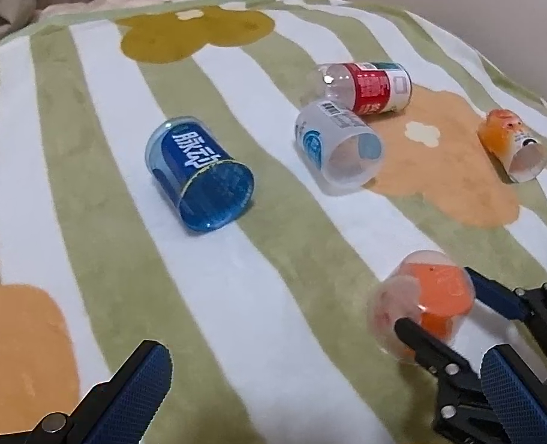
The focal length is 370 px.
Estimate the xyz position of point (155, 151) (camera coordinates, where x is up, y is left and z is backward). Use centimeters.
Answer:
(6.0, 10.1, -30.0)

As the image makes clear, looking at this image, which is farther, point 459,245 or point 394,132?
point 394,132

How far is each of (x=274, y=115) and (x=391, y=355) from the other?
30.1 centimetres

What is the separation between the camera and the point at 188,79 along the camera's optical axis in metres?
0.465

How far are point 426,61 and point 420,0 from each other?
446 millimetres

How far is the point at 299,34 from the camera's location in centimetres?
54.5

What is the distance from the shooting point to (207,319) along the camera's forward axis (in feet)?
0.845

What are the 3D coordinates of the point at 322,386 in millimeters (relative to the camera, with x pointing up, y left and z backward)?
(-110, -31, -229)

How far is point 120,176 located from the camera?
35.4cm

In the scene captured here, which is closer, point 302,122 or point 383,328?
point 383,328

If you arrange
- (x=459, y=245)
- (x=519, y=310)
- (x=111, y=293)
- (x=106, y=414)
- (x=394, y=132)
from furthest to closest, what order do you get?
(x=394, y=132), (x=459, y=245), (x=111, y=293), (x=519, y=310), (x=106, y=414)

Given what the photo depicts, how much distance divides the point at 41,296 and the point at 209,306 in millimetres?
147

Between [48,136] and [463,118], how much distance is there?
54.5cm

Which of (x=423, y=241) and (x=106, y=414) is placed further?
(x=423, y=241)

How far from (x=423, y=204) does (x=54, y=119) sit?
17.99 inches

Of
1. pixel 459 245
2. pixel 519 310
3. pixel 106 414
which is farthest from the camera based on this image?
pixel 459 245

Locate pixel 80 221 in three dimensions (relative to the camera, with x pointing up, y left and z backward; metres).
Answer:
(0.003, 0.181, -0.312)

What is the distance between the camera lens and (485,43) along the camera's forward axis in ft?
2.287

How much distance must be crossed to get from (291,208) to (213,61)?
0.932 ft

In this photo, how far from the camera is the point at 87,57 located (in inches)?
19.32

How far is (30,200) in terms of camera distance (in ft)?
1.067

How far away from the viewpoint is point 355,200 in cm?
35.7

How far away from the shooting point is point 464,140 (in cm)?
42.6
